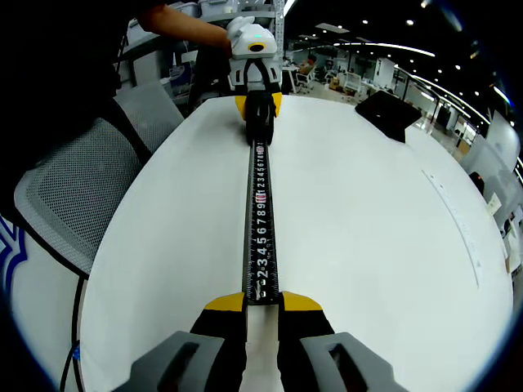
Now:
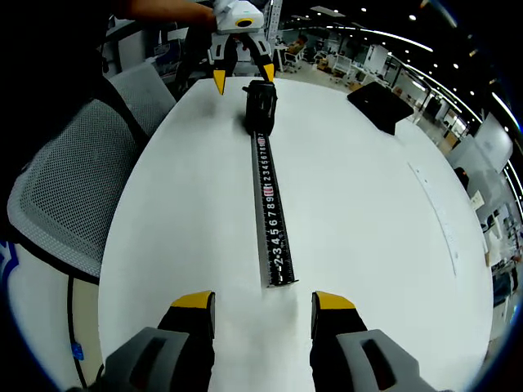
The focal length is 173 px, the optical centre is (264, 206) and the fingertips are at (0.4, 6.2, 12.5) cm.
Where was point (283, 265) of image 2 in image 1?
[267, 279]
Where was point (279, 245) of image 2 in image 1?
[266, 255]
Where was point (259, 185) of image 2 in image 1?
[251, 192]
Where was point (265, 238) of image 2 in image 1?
[250, 247]
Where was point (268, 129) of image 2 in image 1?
[268, 138]
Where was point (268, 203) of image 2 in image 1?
[258, 210]
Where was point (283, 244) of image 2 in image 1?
[270, 255]
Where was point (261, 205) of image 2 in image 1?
[250, 212]
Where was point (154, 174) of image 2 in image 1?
[156, 185]
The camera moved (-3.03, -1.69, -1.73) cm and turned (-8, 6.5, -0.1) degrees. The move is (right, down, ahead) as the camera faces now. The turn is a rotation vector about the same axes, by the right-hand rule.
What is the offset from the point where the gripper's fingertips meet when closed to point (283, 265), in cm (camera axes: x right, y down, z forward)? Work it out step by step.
Same point in image 1: (267, 279)
Lens distortion: small
With the camera's turn undone = (267, 279) rotated by (8, -6.5, 0.1) degrees = (248, 252)
Disparity in x = 248 − 283 = -35 px
Pixels from centre = 248 − 264 = -16 px
Depth = (focal length × move right − pixels from centre × move ahead) ÷ disparity = (173 × (-3.03) − (-16) × (-1.73)) ÷ (-35) = (-524.19 − 27.68) ÷ (-35) = -551.87 ÷ (-35) = 15.8 cm
Right of the camera ≈ 1.8 cm
Down from the camera ≈ 5.6 cm
From the fingertips = (right, down, depth) − fingertips = (1.8, 5.6, 15.8) − (0.4, 6.2, 12.5) = (1.4, -0.6, 3.3) cm
If I closed now, would that point be between the fingertips? no
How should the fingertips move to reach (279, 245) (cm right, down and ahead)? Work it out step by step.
Same point in image 1: (266, 255)
Lens distortion: small
With the camera's turn undone = (266, 255) rotated by (8, -6.5, 0.1) degrees = (246, 230)
Disparity in x = 246 − 279 = -33 px
Pixels from centre = 246 − 264 = -18 px
Depth = (focal length × move right − pixels from centre × move ahead) ÷ disparity = (173 × (-3.03) − (-18) × (-1.73)) ÷ (-33) = (-524.19 − 31.14) ÷ (-33) = -555.33 ÷ (-33) = 16.8 cm
Right of the camera = (x − centre x) × depth ÷ focal length = (279 − 264) × 16.8 ÷ 173 = 1.5 cm
Down from the camera = (y − centre y) × depth ÷ focal length = (245 − 206) × 16.8 ÷ 173 = 3.8 cm
From the fingertips = (right, down, depth) − fingertips = (1.5, 3.8, 16.8) − (0.4, 6.2, 12.5) = (1.1, -2.4, 4.3) cm
If I closed now, would that point be between the fingertips? no
